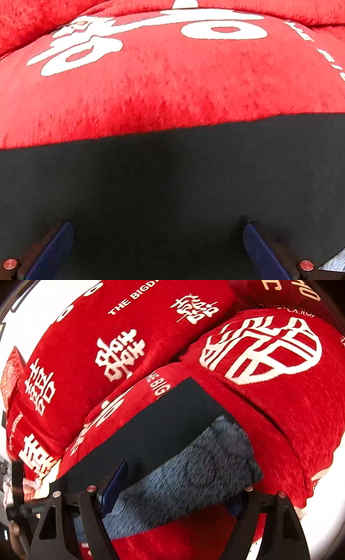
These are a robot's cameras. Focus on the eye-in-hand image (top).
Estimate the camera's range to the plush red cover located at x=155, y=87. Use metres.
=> 0.187 metres.
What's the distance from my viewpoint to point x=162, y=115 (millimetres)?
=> 170 millimetres.
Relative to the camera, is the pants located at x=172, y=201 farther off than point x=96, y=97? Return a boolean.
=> False
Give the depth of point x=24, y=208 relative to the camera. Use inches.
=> 4.4 inches.
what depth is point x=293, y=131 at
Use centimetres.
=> 14.5 centimetres.
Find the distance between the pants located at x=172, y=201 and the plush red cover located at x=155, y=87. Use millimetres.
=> 112 millimetres.
